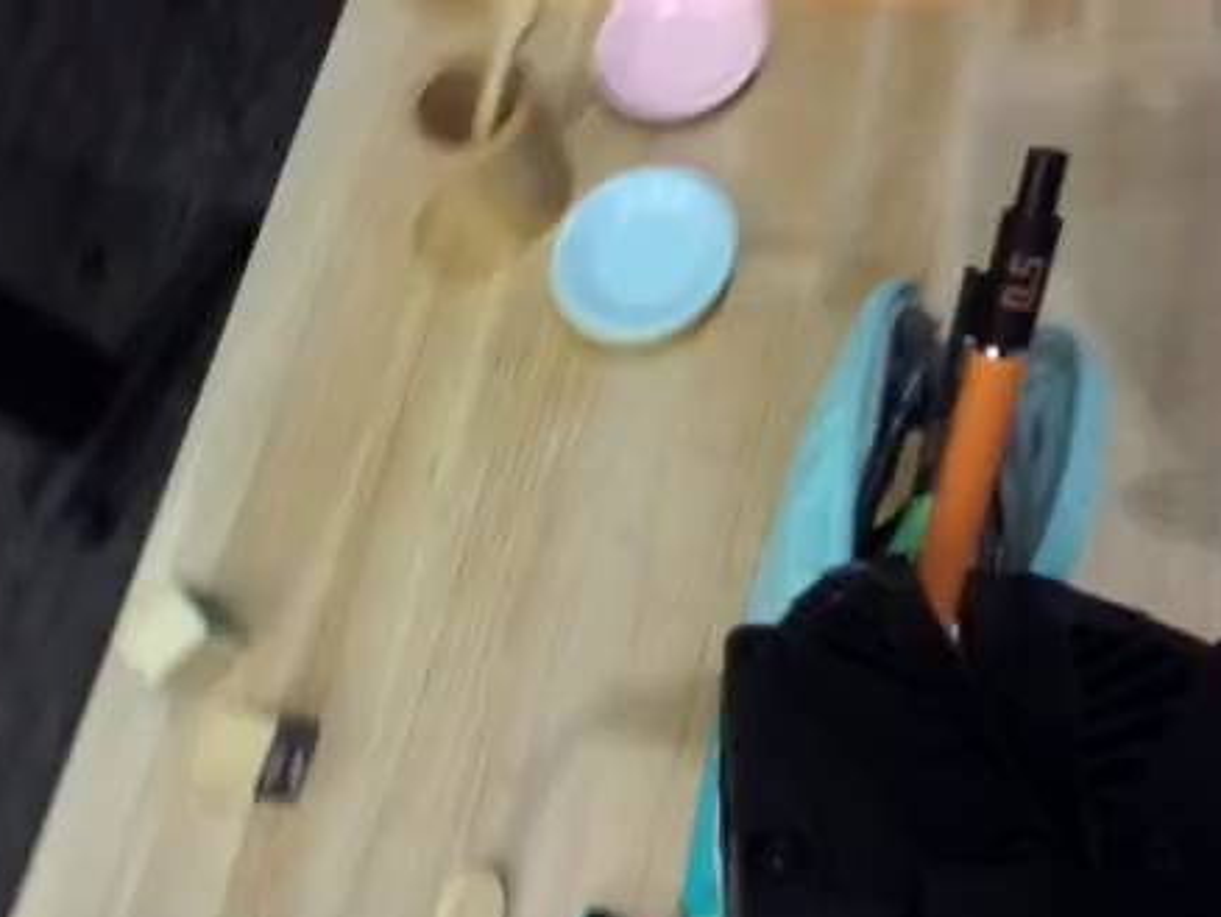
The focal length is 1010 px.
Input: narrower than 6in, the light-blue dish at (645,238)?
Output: yes
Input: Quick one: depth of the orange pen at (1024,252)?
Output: 17.5cm, roughly.
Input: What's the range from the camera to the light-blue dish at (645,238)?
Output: Approximately 43.7cm.
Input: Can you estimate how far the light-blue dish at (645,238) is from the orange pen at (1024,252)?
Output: About 28.4cm.
